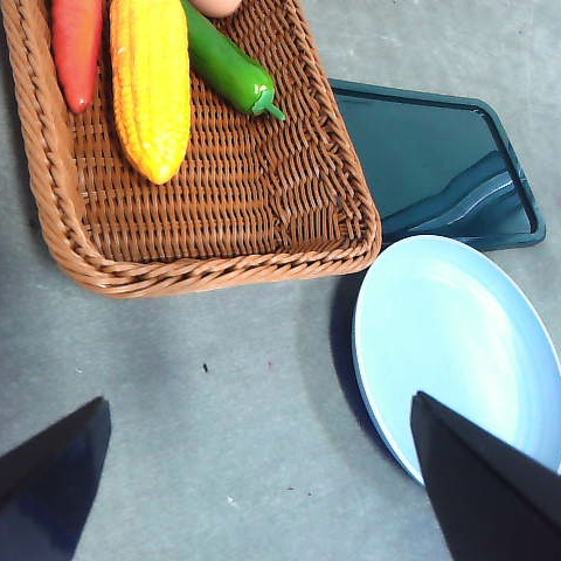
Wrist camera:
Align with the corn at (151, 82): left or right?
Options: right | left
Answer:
left
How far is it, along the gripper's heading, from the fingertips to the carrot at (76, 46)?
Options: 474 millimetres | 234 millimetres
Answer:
234 millimetres
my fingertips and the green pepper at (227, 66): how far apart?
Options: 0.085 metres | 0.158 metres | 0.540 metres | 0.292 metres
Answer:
0.292 metres
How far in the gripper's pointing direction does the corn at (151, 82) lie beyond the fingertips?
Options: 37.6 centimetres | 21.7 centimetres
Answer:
21.7 centimetres
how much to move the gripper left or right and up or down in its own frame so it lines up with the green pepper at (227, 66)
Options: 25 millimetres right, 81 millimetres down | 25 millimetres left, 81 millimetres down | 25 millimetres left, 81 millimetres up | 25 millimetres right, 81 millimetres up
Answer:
25 millimetres left, 81 millimetres up
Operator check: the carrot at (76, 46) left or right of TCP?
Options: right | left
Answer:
left
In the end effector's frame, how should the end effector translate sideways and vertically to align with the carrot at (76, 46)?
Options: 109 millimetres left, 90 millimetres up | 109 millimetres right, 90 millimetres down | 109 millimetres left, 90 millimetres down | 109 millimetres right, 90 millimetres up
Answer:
109 millimetres left, 90 millimetres up
